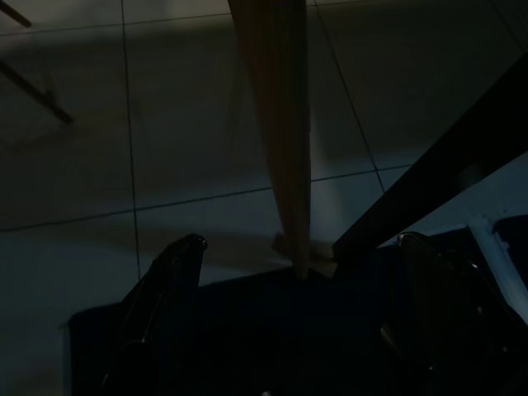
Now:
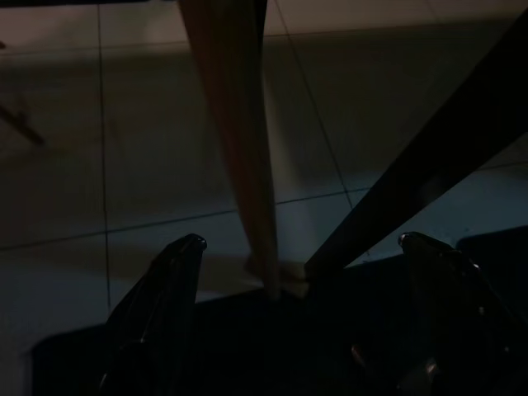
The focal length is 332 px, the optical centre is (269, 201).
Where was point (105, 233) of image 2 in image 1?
[133, 210]
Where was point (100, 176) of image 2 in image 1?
[127, 154]
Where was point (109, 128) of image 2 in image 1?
[134, 106]
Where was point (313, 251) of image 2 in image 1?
[341, 231]
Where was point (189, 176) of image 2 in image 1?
[215, 154]
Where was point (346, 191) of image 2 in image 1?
[376, 170]
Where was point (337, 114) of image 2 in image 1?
[367, 89]
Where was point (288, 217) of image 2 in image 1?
[316, 196]
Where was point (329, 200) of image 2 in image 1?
[358, 179]
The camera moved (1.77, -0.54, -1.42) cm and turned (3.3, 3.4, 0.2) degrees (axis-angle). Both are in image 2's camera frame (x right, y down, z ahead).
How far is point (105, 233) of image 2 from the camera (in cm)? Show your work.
Match in image 1: (133, 210)
Lens distortion: small
Corrected for the turn = (133, 210) rotated by (-3.3, -3.4, -0.2) degrees = (109, 230)
Disparity in x = 109 - 105 = 4 px, too small to triangulate
Estimated depth ≈ 73.8 cm
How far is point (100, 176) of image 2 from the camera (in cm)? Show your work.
Match in image 1: (127, 154)
Lens distortion: small
Corrected for the turn = (127, 154) rotated by (-3.3, -3.4, -0.2) degrees = (104, 173)
Disparity in x = 104 - 100 = 4 px, too small to triangulate
Estimated depth ≈ 80.0 cm
